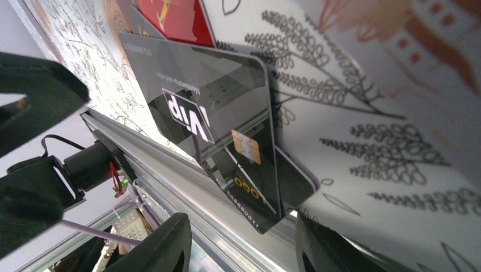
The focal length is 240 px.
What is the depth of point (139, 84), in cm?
11.7
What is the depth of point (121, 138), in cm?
29.8
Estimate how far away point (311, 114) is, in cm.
4.8
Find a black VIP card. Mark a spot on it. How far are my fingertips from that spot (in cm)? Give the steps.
Where the fingertips would meet: pixel (246, 224), depth ≈ 9.5 cm
Black VIP card: pixel (204, 85), depth ≈ 7.1 cm
Ahead = object depth - fingertip depth = 7.1 - 9.5 = -2.4 cm
Right of the fingertips ≈ -1.3 cm
Down from the fingertips ≈ -4.9 cm
Total distance = sqrt(ahead^2 + right^2 + down^2) = sqrt((-2.4)^2 + (-1.3)^2 + (-4.9)^2) = 5.6 cm
